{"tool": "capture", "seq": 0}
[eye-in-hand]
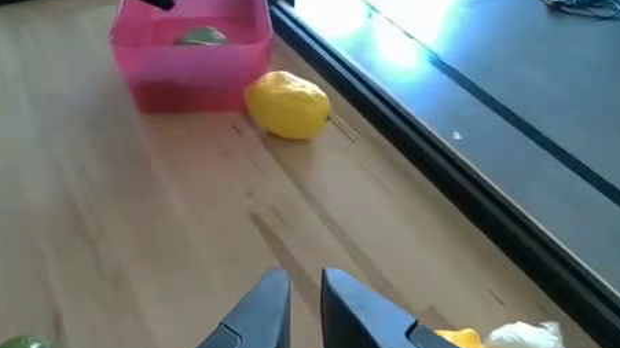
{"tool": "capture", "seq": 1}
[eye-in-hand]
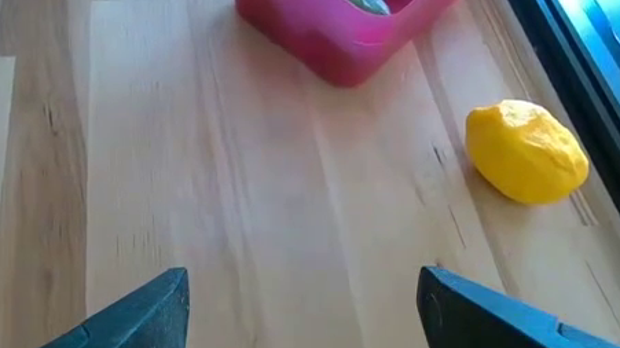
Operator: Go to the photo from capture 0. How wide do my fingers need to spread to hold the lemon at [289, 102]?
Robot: 0.047 meters
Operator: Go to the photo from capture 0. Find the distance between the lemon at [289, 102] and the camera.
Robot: 0.340 meters
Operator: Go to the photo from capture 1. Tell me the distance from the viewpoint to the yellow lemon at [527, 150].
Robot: 0.238 meters
